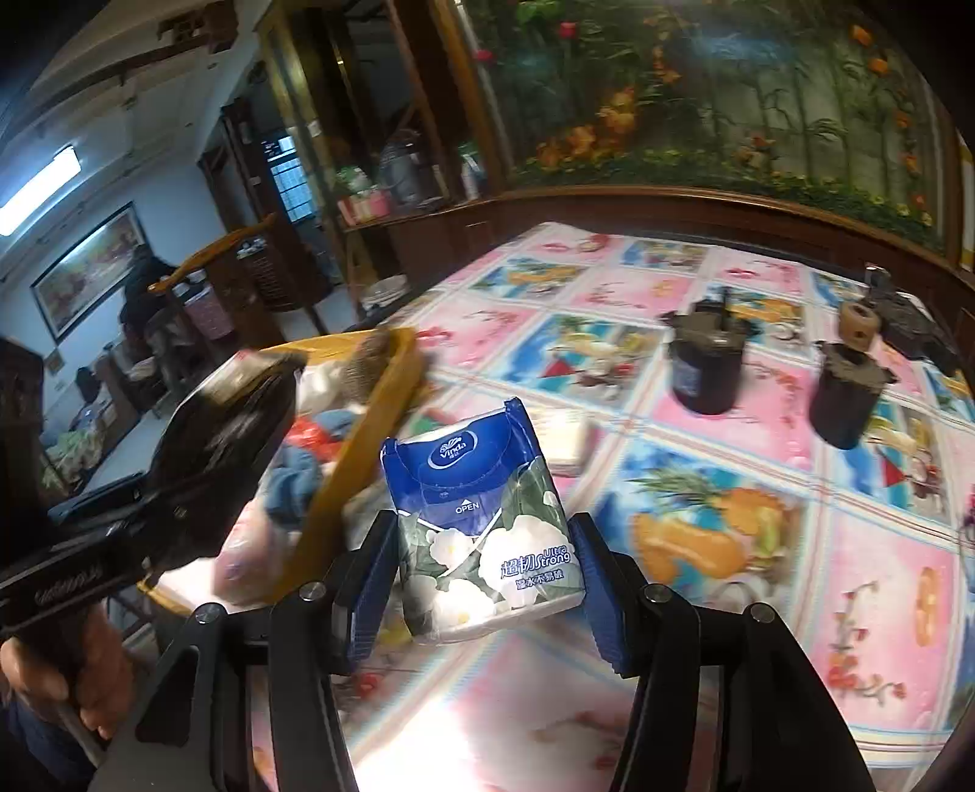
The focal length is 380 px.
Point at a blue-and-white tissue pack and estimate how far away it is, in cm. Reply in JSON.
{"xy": [489, 559], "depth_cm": 10.0}
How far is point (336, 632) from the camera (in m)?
0.067
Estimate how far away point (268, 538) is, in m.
0.216
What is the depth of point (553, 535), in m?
0.101
